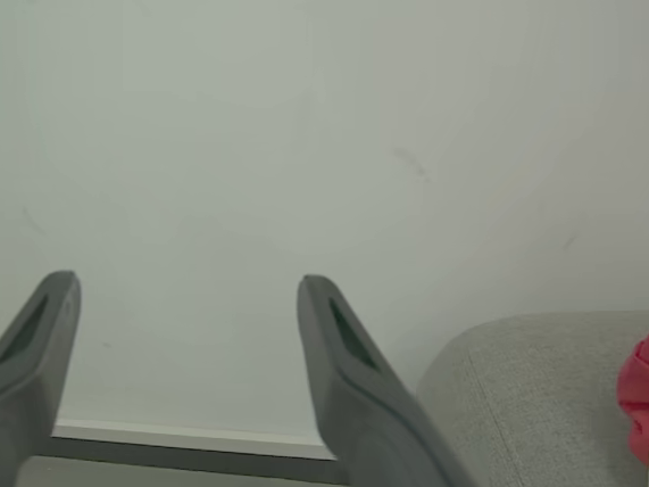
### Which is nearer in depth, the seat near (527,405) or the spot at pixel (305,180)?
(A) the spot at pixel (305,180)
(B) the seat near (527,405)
B

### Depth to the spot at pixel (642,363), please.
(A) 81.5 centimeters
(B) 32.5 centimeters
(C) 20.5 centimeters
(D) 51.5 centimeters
B

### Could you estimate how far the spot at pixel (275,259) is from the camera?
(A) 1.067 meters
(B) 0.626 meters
B

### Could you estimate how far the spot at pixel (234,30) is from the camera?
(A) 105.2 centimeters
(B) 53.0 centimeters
B

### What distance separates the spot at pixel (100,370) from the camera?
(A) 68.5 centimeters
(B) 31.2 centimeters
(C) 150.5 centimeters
A

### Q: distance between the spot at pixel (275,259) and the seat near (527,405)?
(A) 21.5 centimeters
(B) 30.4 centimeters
B

